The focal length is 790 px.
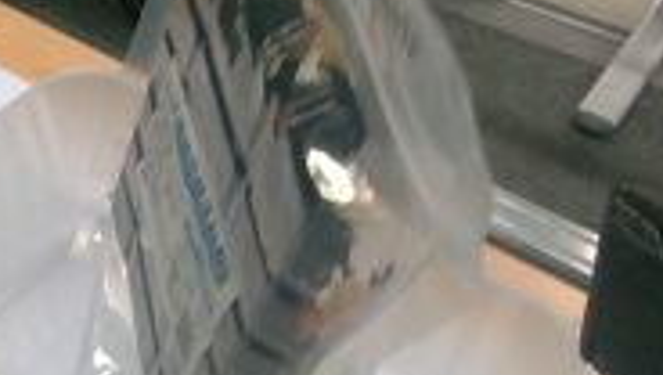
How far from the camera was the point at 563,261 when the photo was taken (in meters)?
1.240

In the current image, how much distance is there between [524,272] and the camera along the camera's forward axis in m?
0.422

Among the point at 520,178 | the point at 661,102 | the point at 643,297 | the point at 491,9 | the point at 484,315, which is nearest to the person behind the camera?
the point at 643,297

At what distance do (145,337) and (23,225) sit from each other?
3.85 inches

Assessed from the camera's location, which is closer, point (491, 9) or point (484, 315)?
point (484, 315)

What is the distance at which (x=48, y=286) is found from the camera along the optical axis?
356 mm

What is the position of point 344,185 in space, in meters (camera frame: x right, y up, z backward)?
(0.002, 0.000, -0.172)

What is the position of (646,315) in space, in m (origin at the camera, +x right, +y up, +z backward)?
(0.032, -0.013, -0.090)

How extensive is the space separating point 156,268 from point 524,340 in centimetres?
12.9

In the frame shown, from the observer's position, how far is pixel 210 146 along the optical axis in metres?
0.228

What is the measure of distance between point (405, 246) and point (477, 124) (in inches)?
50.24

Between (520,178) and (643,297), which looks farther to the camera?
(520,178)

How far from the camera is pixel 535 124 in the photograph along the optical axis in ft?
4.696

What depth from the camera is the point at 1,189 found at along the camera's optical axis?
0.323 m

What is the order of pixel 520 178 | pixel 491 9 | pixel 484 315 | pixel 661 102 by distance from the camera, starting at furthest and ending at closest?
pixel 491 9, pixel 661 102, pixel 520 178, pixel 484 315

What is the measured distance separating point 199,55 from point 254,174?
0.183ft

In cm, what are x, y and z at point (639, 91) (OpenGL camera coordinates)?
(51.4, 16.5, -147.6)

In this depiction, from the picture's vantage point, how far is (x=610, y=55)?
1.572 metres

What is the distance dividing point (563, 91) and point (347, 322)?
1376 millimetres

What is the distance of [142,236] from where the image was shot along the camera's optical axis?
0.300 meters

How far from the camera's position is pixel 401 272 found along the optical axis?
175mm

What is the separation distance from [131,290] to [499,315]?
14.0cm
